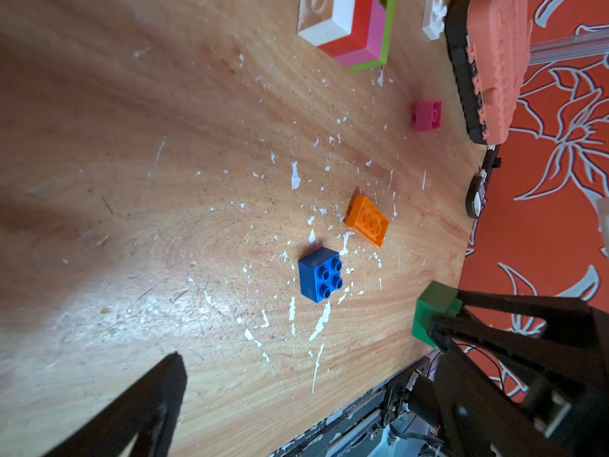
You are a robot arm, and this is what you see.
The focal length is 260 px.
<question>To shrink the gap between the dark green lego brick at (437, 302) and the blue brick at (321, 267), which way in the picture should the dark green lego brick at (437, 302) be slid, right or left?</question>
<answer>left</answer>
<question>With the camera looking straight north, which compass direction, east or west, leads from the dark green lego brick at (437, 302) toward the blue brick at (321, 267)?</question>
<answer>west</answer>
